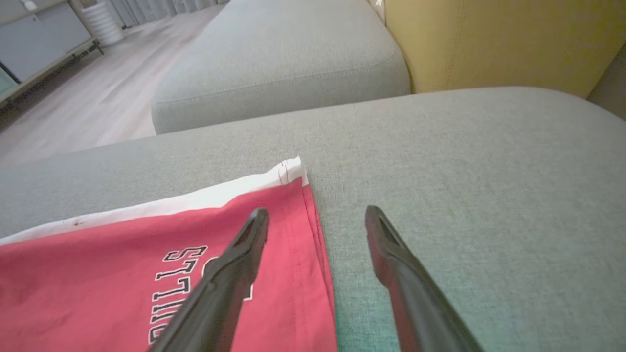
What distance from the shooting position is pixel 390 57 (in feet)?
1.52

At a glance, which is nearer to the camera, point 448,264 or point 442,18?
point 448,264

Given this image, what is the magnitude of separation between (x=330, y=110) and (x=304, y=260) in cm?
21.0

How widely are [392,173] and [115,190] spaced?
0.27 metres

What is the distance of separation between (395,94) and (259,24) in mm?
403

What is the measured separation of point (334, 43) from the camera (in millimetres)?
483

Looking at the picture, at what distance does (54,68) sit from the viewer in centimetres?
210.7

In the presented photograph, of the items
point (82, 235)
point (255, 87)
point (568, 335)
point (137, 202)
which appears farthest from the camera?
point (255, 87)

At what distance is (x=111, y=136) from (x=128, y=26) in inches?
124.16

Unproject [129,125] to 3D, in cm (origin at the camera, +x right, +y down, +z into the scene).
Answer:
(-93.2, -35.4, 119.9)

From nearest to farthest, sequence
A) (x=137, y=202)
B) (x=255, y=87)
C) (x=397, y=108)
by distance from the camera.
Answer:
1. (x=137, y=202)
2. (x=397, y=108)
3. (x=255, y=87)

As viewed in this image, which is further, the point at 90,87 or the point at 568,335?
the point at 90,87

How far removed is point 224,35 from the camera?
606mm

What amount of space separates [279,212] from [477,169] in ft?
0.53

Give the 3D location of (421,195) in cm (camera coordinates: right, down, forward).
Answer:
(8.2, 0.0, 18.2)

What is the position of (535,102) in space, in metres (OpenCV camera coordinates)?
(0.249, -0.104, 0.260)

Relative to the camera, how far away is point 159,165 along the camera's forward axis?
0.863 feet

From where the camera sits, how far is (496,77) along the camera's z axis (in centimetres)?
38.2

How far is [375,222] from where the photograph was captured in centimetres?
9.5

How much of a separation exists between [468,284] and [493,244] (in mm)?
35

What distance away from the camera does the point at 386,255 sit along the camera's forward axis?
0.08m

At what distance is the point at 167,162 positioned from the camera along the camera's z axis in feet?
0.86

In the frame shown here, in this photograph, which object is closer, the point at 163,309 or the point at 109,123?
the point at 163,309
